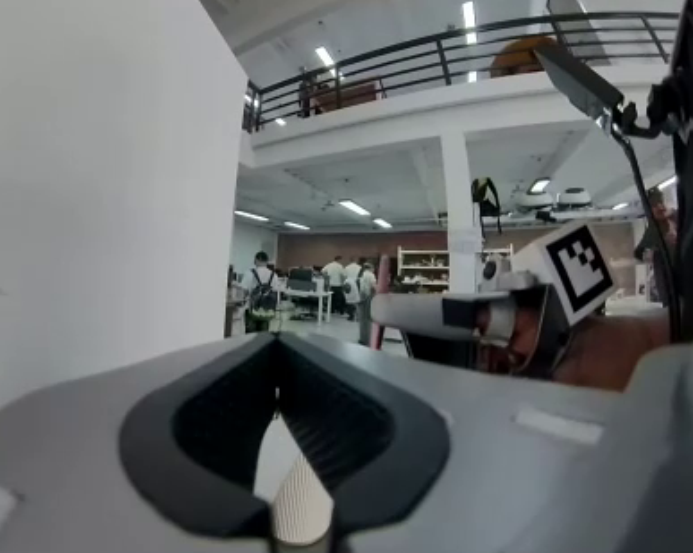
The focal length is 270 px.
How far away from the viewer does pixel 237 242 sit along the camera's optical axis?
15.866 feet

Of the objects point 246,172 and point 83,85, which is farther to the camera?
point 246,172

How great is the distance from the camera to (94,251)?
1.679ft

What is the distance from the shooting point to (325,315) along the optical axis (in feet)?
21.785

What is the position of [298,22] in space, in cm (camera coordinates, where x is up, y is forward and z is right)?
(391.9, 300.1, -53.6)

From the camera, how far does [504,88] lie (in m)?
2.010

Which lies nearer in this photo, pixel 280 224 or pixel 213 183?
pixel 213 183

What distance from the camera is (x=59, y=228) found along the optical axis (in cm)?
41.5

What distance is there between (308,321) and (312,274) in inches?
42.86

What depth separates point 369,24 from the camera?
4166 mm

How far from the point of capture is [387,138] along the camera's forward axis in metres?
2.469

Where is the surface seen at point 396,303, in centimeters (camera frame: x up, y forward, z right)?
(-2.1, 21.6, 3.8)

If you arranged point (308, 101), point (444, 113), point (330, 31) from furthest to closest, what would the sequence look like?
point (330, 31)
point (308, 101)
point (444, 113)

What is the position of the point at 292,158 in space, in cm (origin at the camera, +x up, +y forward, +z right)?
(133.8, 283.2, -57.9)

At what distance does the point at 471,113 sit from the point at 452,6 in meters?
4.113

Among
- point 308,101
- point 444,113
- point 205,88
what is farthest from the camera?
point 308,101

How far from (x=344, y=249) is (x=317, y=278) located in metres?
0.863

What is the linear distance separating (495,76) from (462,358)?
3.733 m

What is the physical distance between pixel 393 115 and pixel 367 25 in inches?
156.75

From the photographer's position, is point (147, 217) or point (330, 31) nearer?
point (147, 217)

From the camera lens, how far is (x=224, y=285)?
1007 mm

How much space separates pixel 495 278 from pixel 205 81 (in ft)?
3.669

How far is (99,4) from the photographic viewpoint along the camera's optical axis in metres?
0.302
